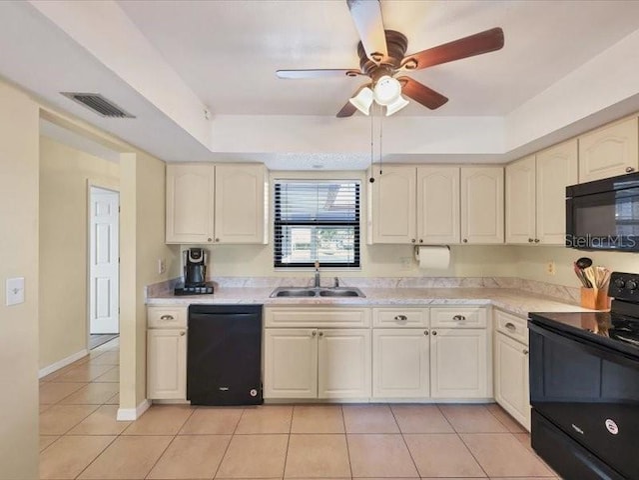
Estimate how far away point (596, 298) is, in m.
2.227
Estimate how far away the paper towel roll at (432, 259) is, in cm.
312.3
